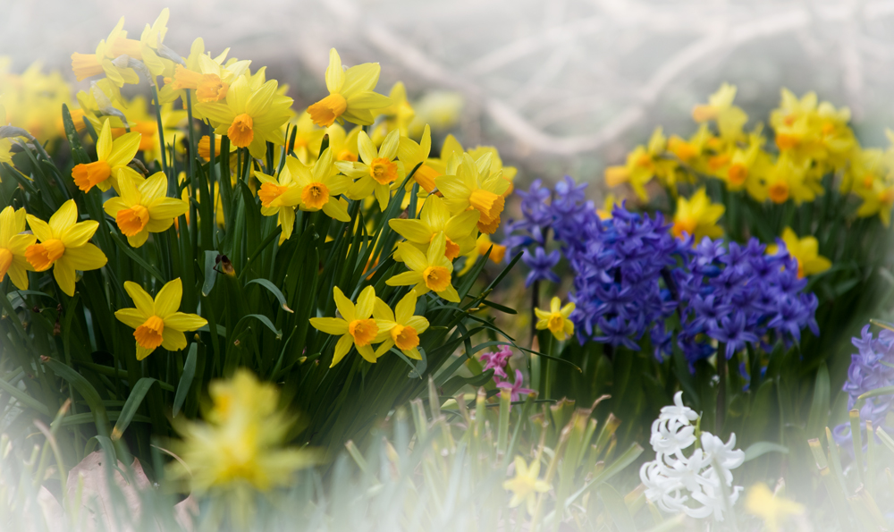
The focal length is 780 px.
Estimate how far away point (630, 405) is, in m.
0.76
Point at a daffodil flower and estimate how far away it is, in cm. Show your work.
Location: (249, 115)
Endpoints: (196, 107), (288, 118)
Span in pixels = sqrt((288 - 196)^2 + (118 - 107)^2) = 93 px
Real span: about 5.9 cm
Distance from the camera = focal length * real span / span in pixels = 780 * 5.9 / 93 = 49.5 cm
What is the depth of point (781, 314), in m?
0.75
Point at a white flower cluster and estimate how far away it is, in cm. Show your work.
Location: (692, 469)
Endpoints: (664, 407), (719, 520)
Span in pixels = sqrt((719 - 664)^2 + (520 - 407)^2) = 126 px
Real span: about 8.5 cm
Distance from the camera = focal length * real span / span in pixels = 780 * 8.5 / 126 = 52.6 cm
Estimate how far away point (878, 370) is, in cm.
63.7
